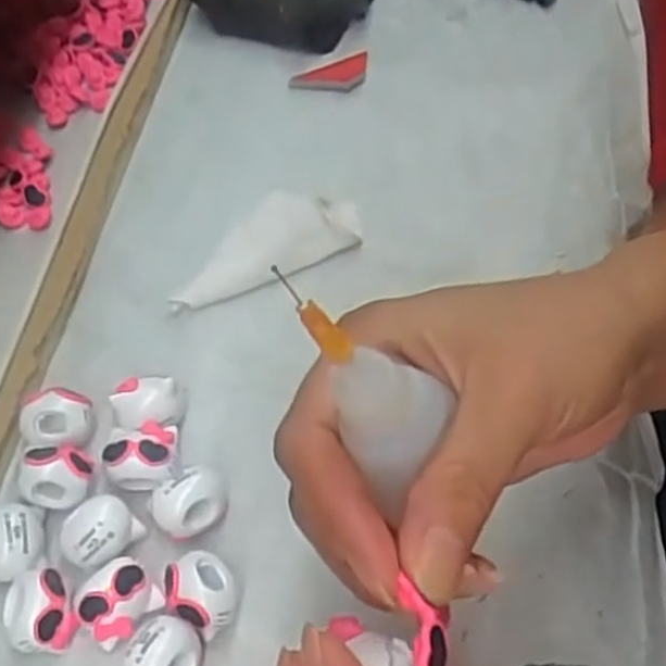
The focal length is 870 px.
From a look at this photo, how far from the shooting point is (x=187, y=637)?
26.2 centimetres

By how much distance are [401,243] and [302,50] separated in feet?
0.413

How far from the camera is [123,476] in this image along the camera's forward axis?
0.964 feet

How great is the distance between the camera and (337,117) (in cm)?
40.0

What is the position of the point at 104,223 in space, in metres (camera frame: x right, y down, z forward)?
(-0.095, -0.046, 0.361)

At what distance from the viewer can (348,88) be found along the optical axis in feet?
1.363

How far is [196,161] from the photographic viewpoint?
0.386 m

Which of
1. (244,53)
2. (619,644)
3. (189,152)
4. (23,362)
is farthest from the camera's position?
(244,53)

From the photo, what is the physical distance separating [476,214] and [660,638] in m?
0.180

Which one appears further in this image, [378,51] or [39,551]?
[378,51]

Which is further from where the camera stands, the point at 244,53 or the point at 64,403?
the point at 244,53

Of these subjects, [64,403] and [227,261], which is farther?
[227,261]

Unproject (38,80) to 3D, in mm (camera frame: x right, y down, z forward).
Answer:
(-131, -112, 385)

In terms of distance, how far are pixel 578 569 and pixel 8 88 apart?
310 millimetres

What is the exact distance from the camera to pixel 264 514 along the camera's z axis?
303mm

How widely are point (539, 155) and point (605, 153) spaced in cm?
3.0

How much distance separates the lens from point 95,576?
0.917 ft

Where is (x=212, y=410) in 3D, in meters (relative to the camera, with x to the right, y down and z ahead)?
(-0.045, 0.029, 0.323)

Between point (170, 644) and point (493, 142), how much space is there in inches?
10.09

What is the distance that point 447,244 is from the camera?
1.197 ft

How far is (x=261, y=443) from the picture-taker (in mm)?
317

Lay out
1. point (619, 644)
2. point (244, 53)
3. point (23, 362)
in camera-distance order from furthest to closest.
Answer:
point (244, 53) > point (23, 362) > point (619, 644)

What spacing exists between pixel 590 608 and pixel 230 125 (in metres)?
0.255
